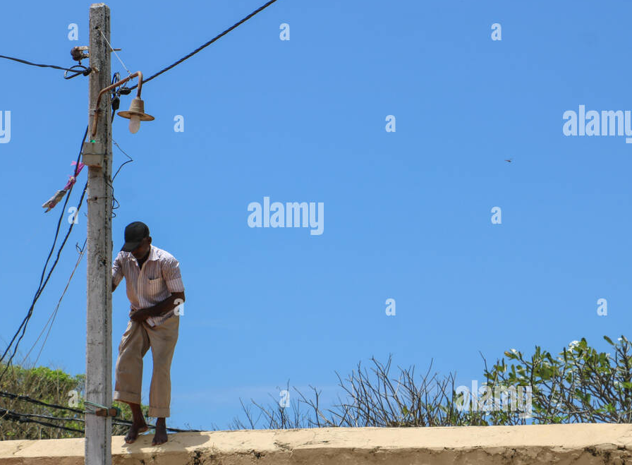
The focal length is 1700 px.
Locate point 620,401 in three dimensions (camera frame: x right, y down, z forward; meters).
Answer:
(3.10, 1.72, 17.37)

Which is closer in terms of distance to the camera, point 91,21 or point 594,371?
point 91,21

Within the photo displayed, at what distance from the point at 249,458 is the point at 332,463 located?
70cm

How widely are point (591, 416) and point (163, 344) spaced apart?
17.1 ft

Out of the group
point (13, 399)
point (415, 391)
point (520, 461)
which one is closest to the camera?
point (520, 461)

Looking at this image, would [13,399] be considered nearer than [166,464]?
No

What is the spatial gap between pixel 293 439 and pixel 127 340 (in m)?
1.76

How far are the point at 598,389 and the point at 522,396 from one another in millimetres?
783

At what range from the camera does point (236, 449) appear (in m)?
13.5

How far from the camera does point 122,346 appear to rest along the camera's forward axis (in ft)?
47.5

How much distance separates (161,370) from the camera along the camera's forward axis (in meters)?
14.1

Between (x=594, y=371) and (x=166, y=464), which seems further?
(x=594, y=371)

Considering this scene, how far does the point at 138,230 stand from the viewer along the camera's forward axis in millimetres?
14078

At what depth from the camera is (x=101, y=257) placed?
13.2 meters

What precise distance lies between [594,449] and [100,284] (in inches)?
154

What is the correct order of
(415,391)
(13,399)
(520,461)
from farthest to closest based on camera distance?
(13,399) → (415,391) → (520,461)

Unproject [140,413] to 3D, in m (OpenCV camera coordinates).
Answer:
(-1.49, 1.53, 14.37)

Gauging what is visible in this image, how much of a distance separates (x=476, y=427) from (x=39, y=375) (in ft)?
68.6

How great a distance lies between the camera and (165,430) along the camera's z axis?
14.2 m

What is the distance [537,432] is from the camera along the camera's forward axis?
1313cm

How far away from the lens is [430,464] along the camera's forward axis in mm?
12853

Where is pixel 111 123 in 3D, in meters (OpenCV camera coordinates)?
(-1.66, -0.89, 13.78)

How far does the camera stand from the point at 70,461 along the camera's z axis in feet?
46.1
